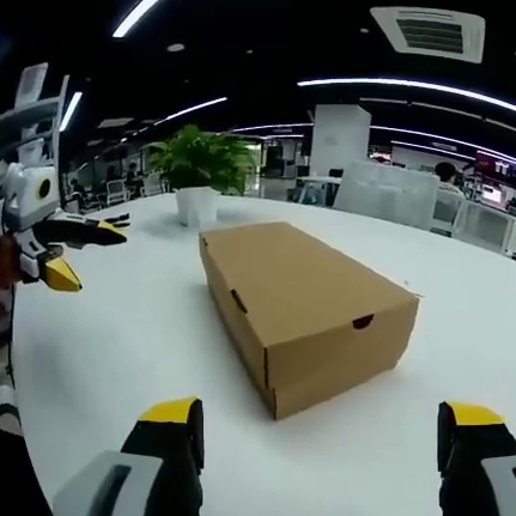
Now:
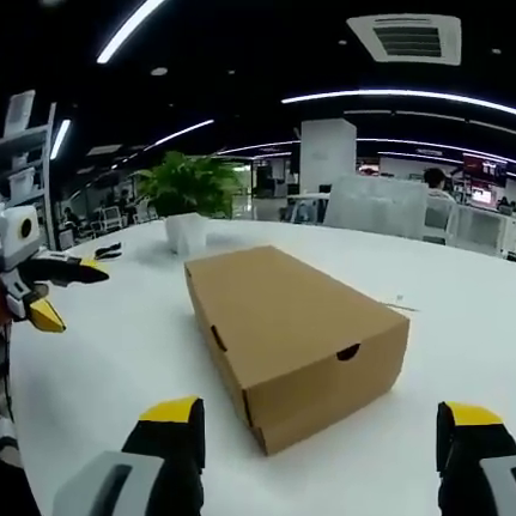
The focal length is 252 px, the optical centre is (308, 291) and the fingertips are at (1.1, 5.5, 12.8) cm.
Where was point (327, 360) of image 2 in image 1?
[344, 327]
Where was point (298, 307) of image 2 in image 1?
[315, 278]
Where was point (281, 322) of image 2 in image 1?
[300, 290]
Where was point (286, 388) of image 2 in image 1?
[302, 351]
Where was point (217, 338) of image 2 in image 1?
[237, 300]
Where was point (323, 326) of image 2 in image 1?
[340, 297]
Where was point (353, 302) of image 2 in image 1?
[366, 279]
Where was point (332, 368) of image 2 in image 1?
[347, 335]
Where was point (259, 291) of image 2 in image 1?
[277, 261]
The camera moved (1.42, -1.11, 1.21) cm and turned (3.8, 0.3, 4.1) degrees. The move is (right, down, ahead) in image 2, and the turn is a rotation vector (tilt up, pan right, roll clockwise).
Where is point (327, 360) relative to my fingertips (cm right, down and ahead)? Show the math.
Same point in image 1: (344, 327)
Lens distortion: small
Corrected for the turn = (344, 327) rotated by (-3.8, -0.3, -4.1) degrees = (346, 342)
Shift in x = 346 - 327 = 19 px
Pixels from centre = 346 - 308 = 38 px
Depth = (focal length * move right - pixels from centre * move ahead) / shift = (252 * 1.42 - 38 * 1.21) / 19 = (357.84 - 45.98) / 19 = 311.86 / 19 = 16.4 cm
Right of the camera = (x - centre x) * depth / focal length = (327 - 308) * 16.4 / 252 = 1.2 cm
Down from the camera = (y - centre y) * depth / focal length = (360 - 291) * 16.4 / 252 = 4.5 cm
From the fingertips = (right, down, depth) - fingertips = (1.2, 4.5, 16.4) - (1.1, 5.5, 12.8) = (0.1, -1.0, 3.6) cm
Is that point where the fingertips would close? no
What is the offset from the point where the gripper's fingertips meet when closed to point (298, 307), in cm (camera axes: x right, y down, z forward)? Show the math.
Same point in image 1: (315, 278)
Lens distortion: small
Corrected for the turn = (315, 278) rotated by (-3.8, -0.3, -4.1) degrees = (313, 294)
Shift in x = 313 - 298 = 15 px
Pixels from centre = 313 - 308 = 5 px
Depth = (focal length * move right - pixels from centre * move ahead) / shift = (252 * 1.42 - 5 * 1.21) / 15 = (357.84 - 6.05) / 15 = 351.79 / 15 = 23.5 cm
Right of the camera = (x - centre x) * depth / focal length = (298 - 308) * 23.5 / 252 = -0.9 cm
Down from the camera = (y - centre y) * depth / focal length = (307 - 291) * 23.5 / 252 = 1.5 cm
From the fingertips = (right, down, depth) - fingertips = (-0.9, 1.5, 23.5) - (1.1, 5.5, 12.8) = (-2.0, -4.0, 10.7) cm
Is that point where the fingertips would close? no
